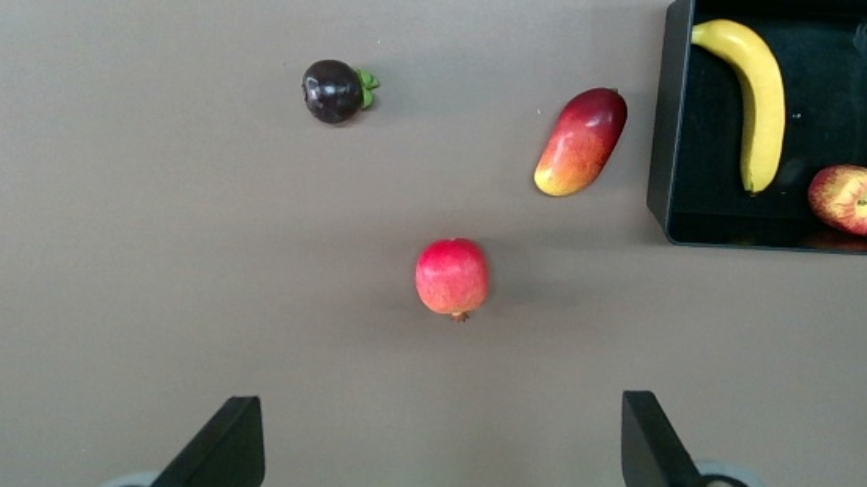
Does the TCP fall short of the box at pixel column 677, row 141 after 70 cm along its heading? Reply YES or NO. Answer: NO
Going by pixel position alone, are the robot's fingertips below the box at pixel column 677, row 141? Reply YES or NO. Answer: YES.
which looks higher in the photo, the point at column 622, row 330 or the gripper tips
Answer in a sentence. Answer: In the photo, the point at column 622, row 330 appears higher than the gripper tips.
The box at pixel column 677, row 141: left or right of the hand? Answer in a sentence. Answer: Relative to the gripper, the box at pixel column 677, row 141 is on the right.
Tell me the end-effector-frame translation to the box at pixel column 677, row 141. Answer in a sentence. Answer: The gripper should go 18.3 cm right, 6.1 cm up and 39.2 cm forward.
